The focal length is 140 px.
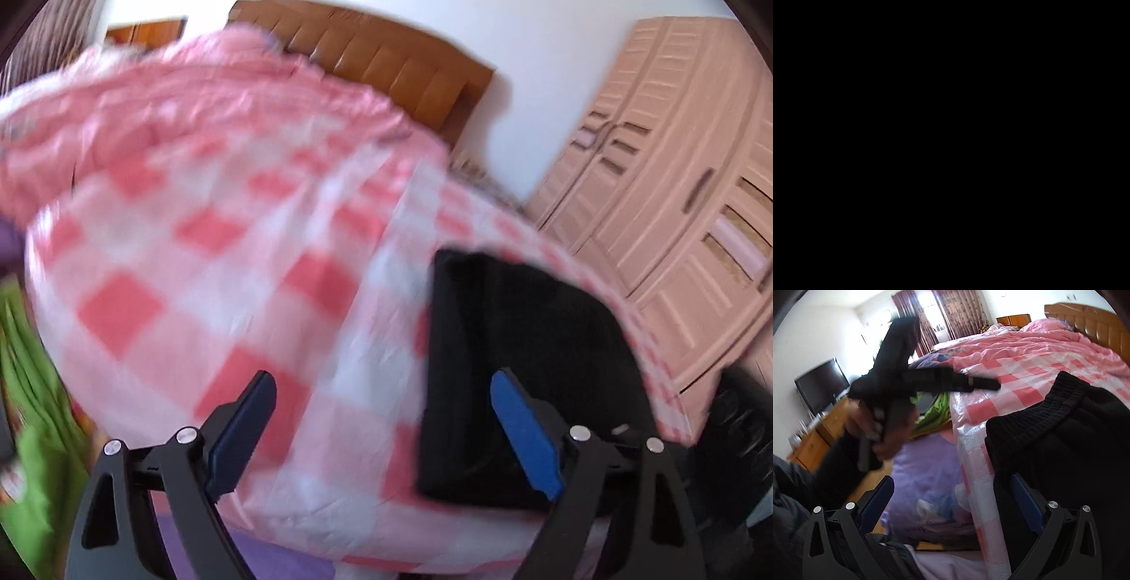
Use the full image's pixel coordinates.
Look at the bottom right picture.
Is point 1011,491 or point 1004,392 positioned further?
point 1004,392

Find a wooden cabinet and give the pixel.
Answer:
(817, 435)

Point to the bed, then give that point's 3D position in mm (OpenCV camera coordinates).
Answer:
(1018, 379), at (174, -155, 311)

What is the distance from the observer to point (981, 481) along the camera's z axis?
170 mm

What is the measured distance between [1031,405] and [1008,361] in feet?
0.834

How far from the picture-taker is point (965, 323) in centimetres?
299.4

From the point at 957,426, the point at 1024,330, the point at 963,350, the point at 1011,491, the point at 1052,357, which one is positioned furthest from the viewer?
the point at 1024,330

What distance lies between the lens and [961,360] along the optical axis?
0.600 metres

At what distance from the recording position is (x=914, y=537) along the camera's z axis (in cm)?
29.1

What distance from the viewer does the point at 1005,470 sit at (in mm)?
110

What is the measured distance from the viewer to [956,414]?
0.301 meters

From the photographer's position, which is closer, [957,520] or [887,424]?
[887,424]

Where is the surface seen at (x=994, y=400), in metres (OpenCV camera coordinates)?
(0.088, -0.079, 0.272)

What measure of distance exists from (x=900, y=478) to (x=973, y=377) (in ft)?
1.069

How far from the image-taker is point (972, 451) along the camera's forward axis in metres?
0.211

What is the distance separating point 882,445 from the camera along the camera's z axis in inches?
6.05

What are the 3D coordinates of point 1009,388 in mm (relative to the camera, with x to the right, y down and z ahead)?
(135, -118, 290)

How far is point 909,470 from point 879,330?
4.069m

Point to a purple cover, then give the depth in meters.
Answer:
(924, 468), 0.339 meters

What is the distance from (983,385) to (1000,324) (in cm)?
374.7

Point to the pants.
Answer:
(1063,446)

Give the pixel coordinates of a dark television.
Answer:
(822, 385)
